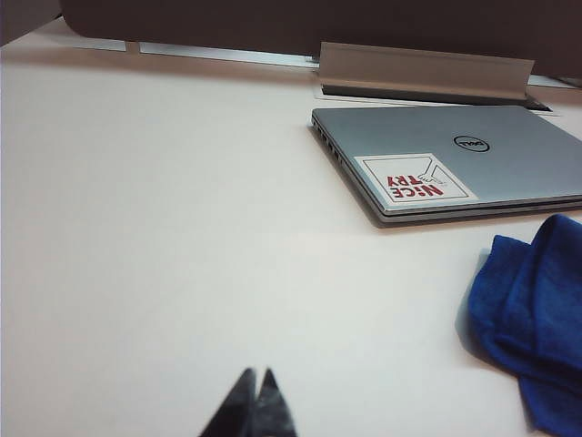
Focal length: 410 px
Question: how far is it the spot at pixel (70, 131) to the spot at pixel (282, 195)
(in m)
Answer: 0.260 m

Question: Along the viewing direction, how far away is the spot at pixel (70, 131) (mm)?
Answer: 465 mm

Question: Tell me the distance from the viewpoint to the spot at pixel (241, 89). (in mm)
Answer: 632 mm

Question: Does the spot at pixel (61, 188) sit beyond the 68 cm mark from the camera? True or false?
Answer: false

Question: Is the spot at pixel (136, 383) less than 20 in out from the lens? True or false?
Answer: true

